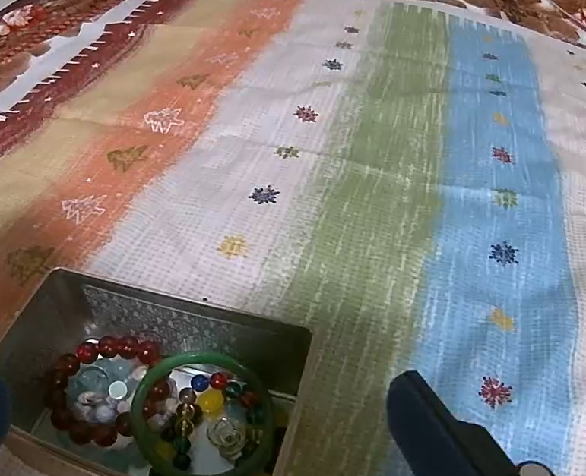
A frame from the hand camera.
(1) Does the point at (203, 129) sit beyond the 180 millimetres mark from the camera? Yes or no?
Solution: Yes.
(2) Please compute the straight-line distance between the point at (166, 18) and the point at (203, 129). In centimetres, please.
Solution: 32.0 centimetres.
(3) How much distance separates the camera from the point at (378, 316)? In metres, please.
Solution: 0.286 metres.
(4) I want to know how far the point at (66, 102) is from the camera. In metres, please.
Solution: 0.470 metres.
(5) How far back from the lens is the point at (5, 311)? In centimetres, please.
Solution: 26.6 centimetres.
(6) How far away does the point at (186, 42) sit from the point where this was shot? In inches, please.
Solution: 22.0 inches.
